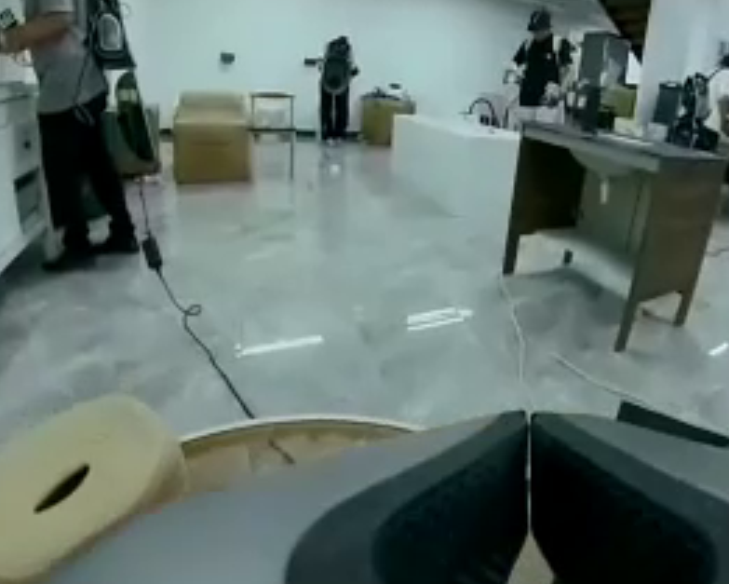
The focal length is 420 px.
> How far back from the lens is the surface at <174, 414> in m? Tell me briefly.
Depth: 1.22 m.
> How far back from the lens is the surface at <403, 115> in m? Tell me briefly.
Depth: 3.63 m.
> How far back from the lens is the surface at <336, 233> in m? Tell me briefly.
Depth: 2.51 m.
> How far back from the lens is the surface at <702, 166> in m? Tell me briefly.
Depth: 1.11 m.
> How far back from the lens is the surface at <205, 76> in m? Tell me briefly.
Depth: 5.14 m.
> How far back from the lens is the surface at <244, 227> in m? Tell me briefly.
Depth: 2.56 m.
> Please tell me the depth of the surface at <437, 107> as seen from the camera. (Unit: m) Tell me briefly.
Somewhere near 5.46 m.
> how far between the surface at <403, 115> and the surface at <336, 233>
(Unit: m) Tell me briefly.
1.73 m or so.
